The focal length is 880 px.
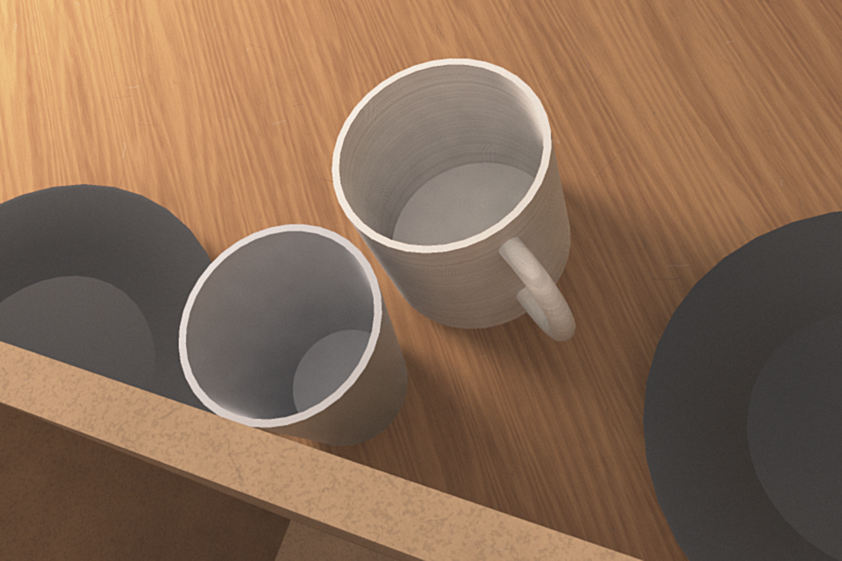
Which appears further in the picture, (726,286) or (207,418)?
(726,286)

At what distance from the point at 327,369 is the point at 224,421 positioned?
23.9 centimetres

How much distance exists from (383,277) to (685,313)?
14.6 centimetres

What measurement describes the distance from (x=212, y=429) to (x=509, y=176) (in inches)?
11.14

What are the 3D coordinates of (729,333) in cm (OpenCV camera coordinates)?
(13.1, 2.3, 37.3)

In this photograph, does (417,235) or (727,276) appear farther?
(417,235)

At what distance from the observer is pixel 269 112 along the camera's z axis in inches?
19.55

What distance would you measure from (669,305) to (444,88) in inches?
5.53

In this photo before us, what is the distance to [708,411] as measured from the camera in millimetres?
363

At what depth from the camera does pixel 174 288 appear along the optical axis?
0.450 m

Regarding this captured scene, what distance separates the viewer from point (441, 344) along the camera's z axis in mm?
415

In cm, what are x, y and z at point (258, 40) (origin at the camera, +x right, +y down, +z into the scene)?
(-9.7, -14.3, 52.0)

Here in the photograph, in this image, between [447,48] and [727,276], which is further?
[447,48]

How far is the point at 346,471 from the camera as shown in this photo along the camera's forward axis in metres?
0.171

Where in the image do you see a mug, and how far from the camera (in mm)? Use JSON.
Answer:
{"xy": [454, 186], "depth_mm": 443}

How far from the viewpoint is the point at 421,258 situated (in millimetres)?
345

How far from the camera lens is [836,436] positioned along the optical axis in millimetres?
353

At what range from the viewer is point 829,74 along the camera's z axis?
422mm
